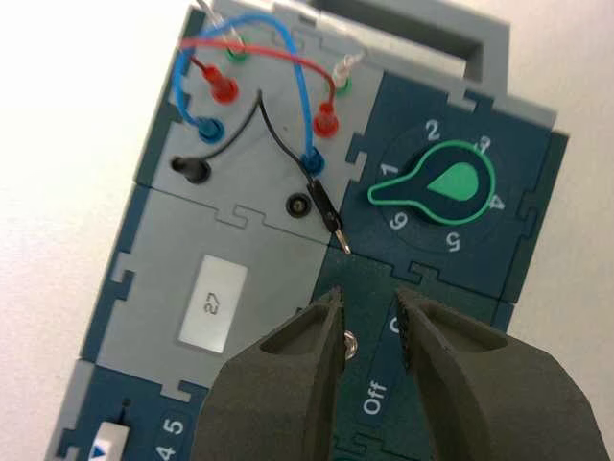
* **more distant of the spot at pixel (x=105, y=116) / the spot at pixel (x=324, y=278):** The spot at pixel (x=105, y=116).
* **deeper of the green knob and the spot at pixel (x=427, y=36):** The spot at pixel (x=427, y=36).
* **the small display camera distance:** 23 cm.
